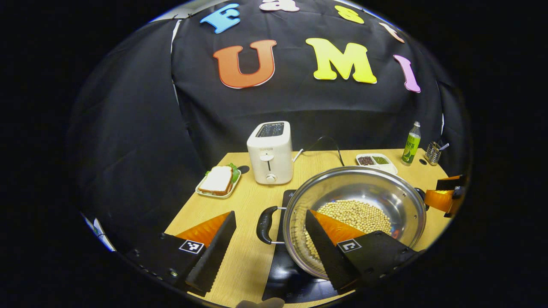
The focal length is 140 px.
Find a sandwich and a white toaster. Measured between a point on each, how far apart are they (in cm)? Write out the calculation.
Sandwich: at (218, 181), depth ≈ 39.1 cm
White toaster: at (270, 152), depth ≈ 35.3 cm
Difference across the image ≈ 19.0 cm
Depth difference = 39.1 - 35.3 = 3.8 cm
Total distance = √(difference across the image² + depth difference²) = √(19.0² + 3.8²) = 19.4 cm
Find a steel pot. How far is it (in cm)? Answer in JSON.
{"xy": [364, 184], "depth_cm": 24.7}
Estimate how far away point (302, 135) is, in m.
0.627
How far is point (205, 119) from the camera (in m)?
0.616
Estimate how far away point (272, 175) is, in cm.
38.9
